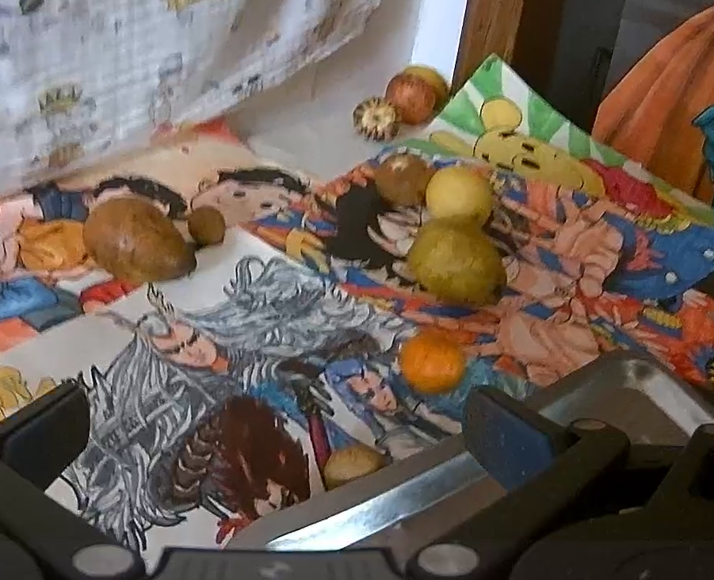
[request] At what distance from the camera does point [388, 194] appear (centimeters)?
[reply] 49.6
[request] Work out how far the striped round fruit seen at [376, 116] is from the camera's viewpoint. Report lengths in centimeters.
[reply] 60.0
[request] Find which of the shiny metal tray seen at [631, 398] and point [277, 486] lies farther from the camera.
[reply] shiny metal tray seen at [631, 398]
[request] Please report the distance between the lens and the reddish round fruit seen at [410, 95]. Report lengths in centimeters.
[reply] 67.2
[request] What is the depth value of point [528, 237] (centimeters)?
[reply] 50.1
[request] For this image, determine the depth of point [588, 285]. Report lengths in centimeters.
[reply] 44.9
